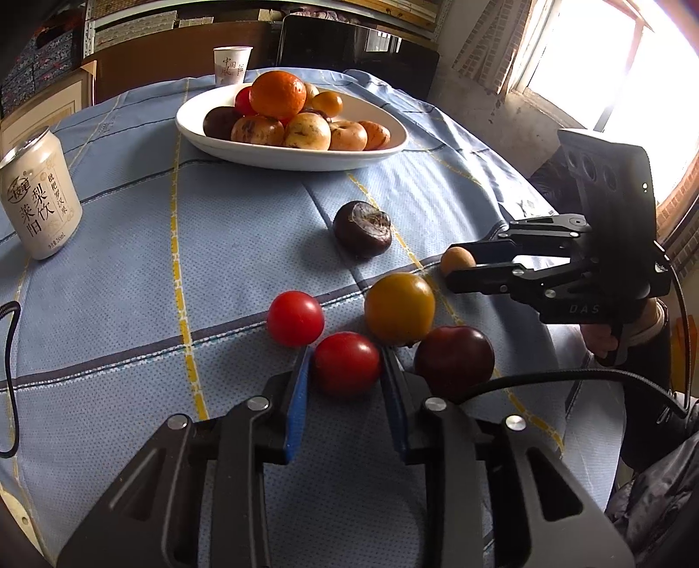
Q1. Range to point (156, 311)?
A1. 12.0 cm

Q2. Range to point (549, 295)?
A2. 11.6 cm

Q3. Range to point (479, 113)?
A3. 119.1 cm

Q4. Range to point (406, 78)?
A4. 118.6 cm

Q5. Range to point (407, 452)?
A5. 6.4 cm

